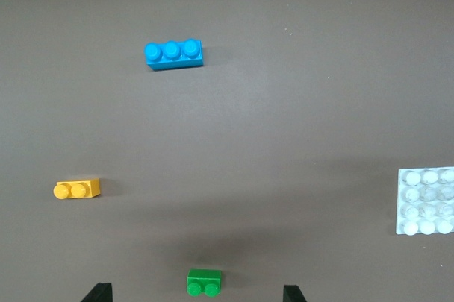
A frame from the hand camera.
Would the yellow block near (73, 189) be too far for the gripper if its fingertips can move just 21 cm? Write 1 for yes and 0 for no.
1
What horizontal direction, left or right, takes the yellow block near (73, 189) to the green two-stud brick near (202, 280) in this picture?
Right
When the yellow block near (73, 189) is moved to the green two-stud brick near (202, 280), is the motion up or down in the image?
Down
